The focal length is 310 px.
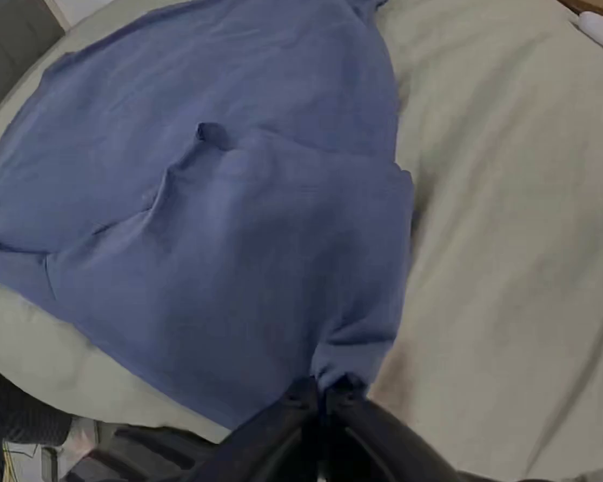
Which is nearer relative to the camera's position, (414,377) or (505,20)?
(414,377)

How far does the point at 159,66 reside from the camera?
0.896 ft

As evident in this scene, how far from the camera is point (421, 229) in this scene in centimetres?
14.4

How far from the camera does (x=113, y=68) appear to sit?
0.30 meters

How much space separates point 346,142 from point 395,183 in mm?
43

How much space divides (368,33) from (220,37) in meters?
0.16

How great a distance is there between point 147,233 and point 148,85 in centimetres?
18.7

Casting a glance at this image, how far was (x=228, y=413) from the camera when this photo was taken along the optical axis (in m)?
0.12

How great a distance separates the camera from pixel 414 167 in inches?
6.33

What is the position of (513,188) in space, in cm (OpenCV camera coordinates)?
(11.7, -3.0, 14.3)

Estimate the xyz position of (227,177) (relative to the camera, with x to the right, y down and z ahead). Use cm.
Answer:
(-4.3, -3.7, 17.4)

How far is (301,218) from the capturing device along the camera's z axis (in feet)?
0.50

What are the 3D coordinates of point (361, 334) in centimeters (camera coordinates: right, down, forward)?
(2.4, 3.8, 11.9)

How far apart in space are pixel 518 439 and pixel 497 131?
0.17m

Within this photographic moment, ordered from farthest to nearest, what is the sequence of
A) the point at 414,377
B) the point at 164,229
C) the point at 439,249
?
1. the point at 164,229
2. the point at 439,249
3. the point at 414,377

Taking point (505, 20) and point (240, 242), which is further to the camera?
point (505, 20)

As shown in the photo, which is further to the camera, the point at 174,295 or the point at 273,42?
the point at 273,42

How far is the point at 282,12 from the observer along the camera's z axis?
0.883 feet

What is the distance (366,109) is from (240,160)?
0.282 feet

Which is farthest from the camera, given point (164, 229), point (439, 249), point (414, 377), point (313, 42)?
point (313, 42)

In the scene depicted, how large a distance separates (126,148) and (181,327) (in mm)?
171

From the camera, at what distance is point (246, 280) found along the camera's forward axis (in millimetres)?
145

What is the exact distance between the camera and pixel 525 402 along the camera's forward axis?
9.8 centimetres
